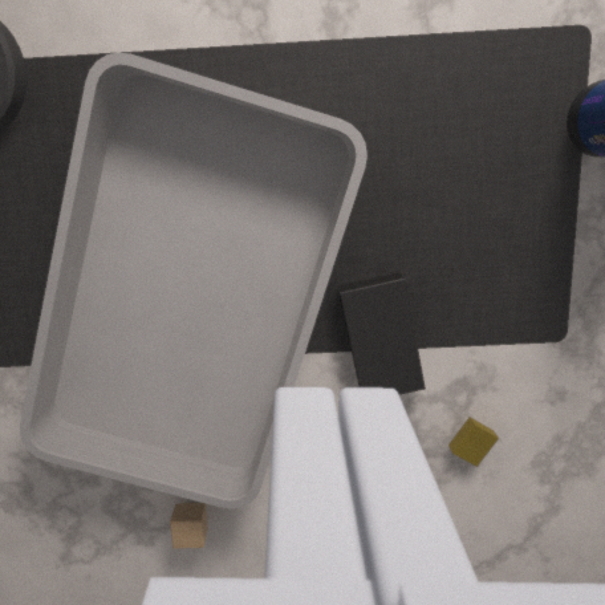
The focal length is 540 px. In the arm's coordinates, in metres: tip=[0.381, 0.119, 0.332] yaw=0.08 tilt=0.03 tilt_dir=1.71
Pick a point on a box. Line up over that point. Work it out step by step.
Box: at (382, 333)
Where the gripper would land: (301, 233)
Offset right in the image ≈ 0.060 m
Offset up in the image ≈ -0.070 m
Image right, in the arm's axes = (cos(yaw), sin(yaw)) = (cos(0.08), sin(0.08)) = (0.997, 0.080)
Image up, in the arm's axes = (-sin(yaw), cos(yaw)) = (-0.080, 0.997)
Move = offset right * image right + offset up * image up = 0.060 * (0.997, 0.080) + (-0.070) * (-0.080, 0.997) = (0.065, -0.065) m
Target = tip + move = (0.381, 0.119) + (0.065, -0.065) = (0.446, 0.054) m
Distance to move = sqrt(0.065^2 + (-0.065)^2) = 0.092 m
Lined up to begin with (within 0.02 m)? 0.092 >= 0.02, so no
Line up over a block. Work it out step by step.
Block: at (472, 442)
Where the gripper would land: (301, 233)
Offset right in the image ≈ 0.136 m
Offset up in the image ≈ -0.160 m
Image right, in the arm's axes = (cos(yaw), sin(yaw)) = (cos(0.08), sin(0.08)) = (0.997, 0.080)
Image up, in the arm's axes = (-sin(yaw), cos(yaw)) = (-0.080, 0.997)
Move = offset right * image right + offset up * image up = 0.136 * (0.997, 0.080) + (-0.160) * (-0.080, 0.997) = (0.148, -0.149) m
Target = tip + move = (0.381, 0.119) + (0.148, -0.149) = (0.529, -0.030) m
Distance to move = sqrt(0.148^2 + (-0.149)^2) = 0.210 m
Lined up to begin with (within 0.02 m)? 0.210 >= 0.02, so no
